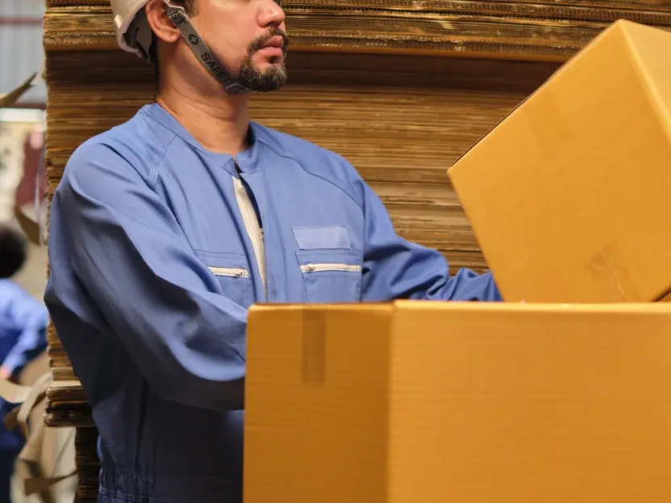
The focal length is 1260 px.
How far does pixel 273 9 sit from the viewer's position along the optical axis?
2.73 m

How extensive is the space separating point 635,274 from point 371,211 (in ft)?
3.15

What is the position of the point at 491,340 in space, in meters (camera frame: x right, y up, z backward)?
(0.20, -0.11, -1.64)

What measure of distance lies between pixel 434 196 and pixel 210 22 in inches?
29.7

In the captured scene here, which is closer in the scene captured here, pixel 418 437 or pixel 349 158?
pixel 418 437

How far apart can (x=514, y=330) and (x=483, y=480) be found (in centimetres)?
20

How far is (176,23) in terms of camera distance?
2740mm

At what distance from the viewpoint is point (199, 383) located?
6.85 feet

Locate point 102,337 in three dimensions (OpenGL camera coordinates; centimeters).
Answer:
(-47, -17, -253)

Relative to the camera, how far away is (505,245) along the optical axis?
2.28 m

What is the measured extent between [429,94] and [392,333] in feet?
5.44

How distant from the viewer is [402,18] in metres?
3.01

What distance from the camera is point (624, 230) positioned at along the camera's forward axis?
79.8 inches

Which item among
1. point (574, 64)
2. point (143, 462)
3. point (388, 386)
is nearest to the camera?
point (388, 386)

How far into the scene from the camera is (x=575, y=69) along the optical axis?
2106 mm

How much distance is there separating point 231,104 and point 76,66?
49cm

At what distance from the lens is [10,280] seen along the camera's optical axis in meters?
7.04

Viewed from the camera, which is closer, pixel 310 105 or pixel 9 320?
pixel 310 105

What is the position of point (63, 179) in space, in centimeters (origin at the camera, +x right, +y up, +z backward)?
(-52, 14, -240)

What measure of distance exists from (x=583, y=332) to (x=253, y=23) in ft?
4.29

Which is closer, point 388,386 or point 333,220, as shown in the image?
point 388,386

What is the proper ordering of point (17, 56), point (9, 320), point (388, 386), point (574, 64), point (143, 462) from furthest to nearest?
1. point (17, 56)
2. point (9, 320)
3. point (143, 462)
4. point (574, 64)
5. point (388, 386)

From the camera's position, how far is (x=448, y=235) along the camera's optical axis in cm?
315
